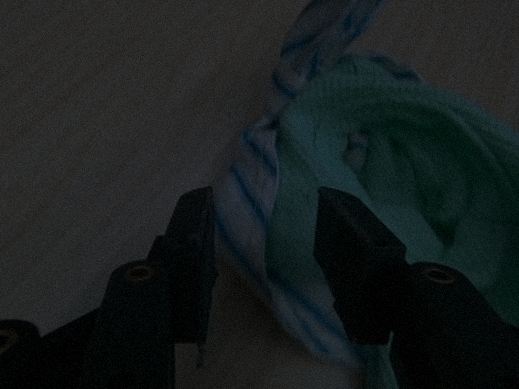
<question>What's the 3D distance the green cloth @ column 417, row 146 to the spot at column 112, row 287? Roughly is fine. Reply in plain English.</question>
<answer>Somewhere around 140 mm.</answer>
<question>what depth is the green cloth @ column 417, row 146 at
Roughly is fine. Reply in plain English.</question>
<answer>159 mm, roughly.</answer>
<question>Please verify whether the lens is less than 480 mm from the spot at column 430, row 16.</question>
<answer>Yes</answer>
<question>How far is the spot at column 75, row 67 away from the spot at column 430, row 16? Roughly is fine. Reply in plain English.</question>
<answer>Around 225 mm, point to point.</answer>
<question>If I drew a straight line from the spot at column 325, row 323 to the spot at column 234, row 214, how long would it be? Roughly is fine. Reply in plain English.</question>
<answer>roughly 47 mm</answer>
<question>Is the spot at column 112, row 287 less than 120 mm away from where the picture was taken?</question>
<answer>Yes</answer>
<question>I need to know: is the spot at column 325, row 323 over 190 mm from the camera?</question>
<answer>No</answer>
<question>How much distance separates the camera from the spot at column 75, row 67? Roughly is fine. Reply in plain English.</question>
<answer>Somewhere near 180 mm.</answer>
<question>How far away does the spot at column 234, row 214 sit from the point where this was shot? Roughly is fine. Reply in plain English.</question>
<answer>The depth is 123 mm.</answer>
